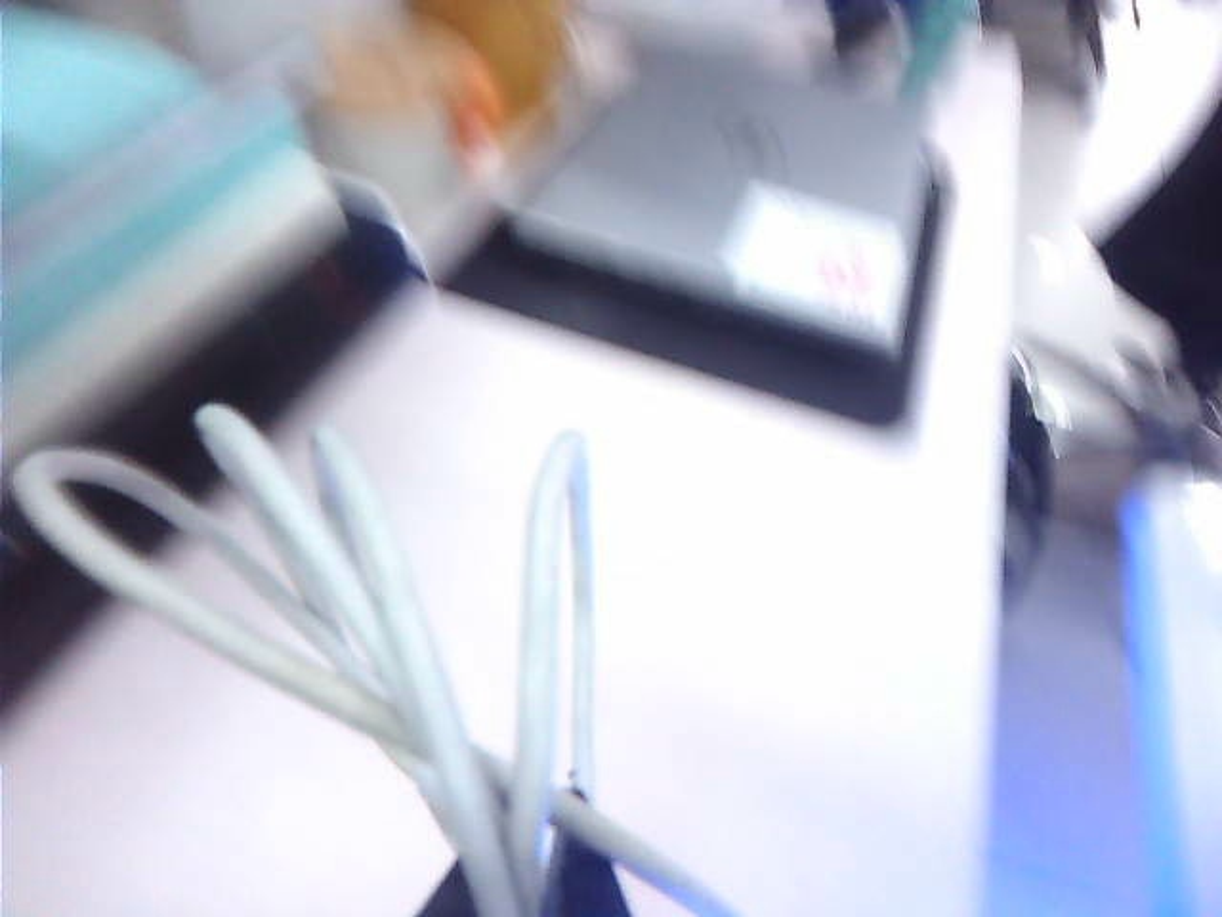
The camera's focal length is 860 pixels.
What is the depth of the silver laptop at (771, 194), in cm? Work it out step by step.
Real span ≈ 22.1 cm
Endpoints: (580, 139), (920, 237)
Span in the image = sqrt((920 - 580)^2 + (237 - 139)^2) = 354 px
Depth = focal length * real span / span in the image = 860 * 22.1 / 354 = 53.7 cm
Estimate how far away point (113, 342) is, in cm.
32.2
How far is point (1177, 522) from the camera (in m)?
0.424
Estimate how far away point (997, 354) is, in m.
0.489
